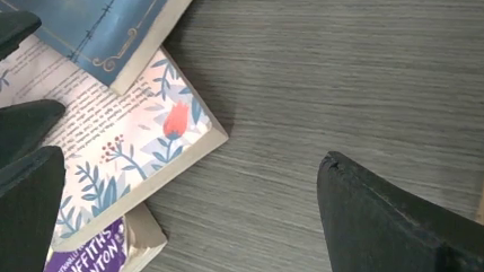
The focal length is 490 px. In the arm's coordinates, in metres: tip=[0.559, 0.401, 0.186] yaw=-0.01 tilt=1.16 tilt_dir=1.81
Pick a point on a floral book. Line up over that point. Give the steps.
Floral book: pixel (134, 136)
Spot straight below the gripper: (325, 181)
Offset right in the image ≈ -0.107 m
Offset up in the image ≈ 0.030 m
Image right, in the arm's axes = (cos(yaw), sin(yaw)) = (cos(-0.01), sin(-0.01)) = (1.000, -0.010)
Image up, in the arm's axes = (-sin(yaw), cos(yaw)) = (0.010, 1.000)
Move = offset right × image right + offset up × image up = -0.107 × (1.000, -0.010) + 0.030 × (0.010, 1.000) = (-0.107, 0.031) m
Target = tip + move = (0.559, 0.401) + (-0.107, 0.031) = (0.452, 0.432) m
Length of the move = √((-0.107)² + 0.031²) = 0.111 m
Lined up before moving (within 0.02 m)? 0.111 ≥ 0.02, so no
